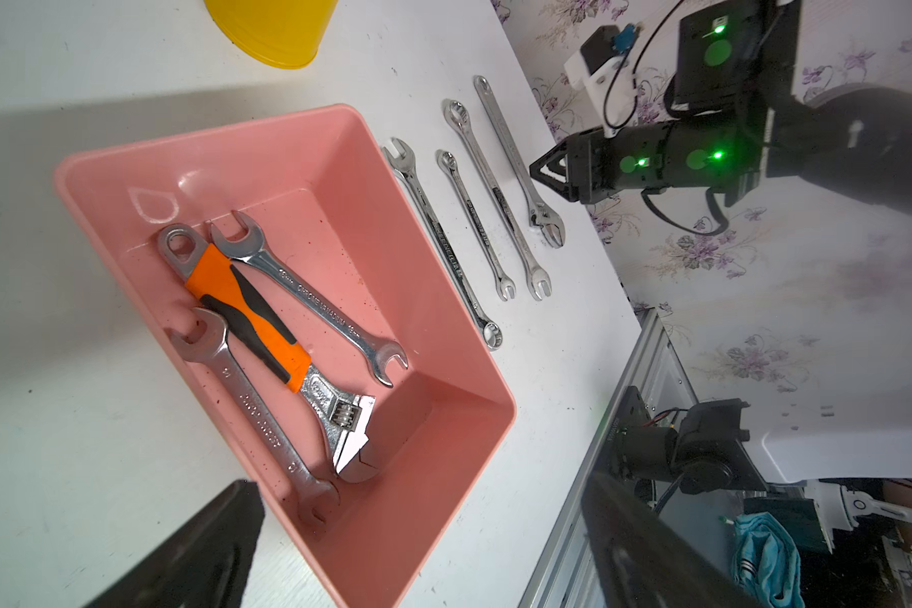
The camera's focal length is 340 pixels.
forward distance from fingertips along the approach axis to the big silver metal wrench at 455,112: 40.9 cm
forward distance from fingertips along the approach axis to the plain wrench at 446,159: 35.5 cm
forward distance from fingertips along the approach axis to the orange-and-black-handled steel adjustable wrench at 216,283: 13.2 cm
forward distance from fingertips along the approach axis to the salmon-pink plastic storage box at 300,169: 19.8 cm
the orange-and-black-handled steel adjustable wrench at 216,283 left/right of gripper: left
gripper line-up move for the salmon-pink plastic storage box: left 9.0 cm; up 5.5 cm
Own-frame vertical TCP shift toward the big silver metal wrench at 455,112: up
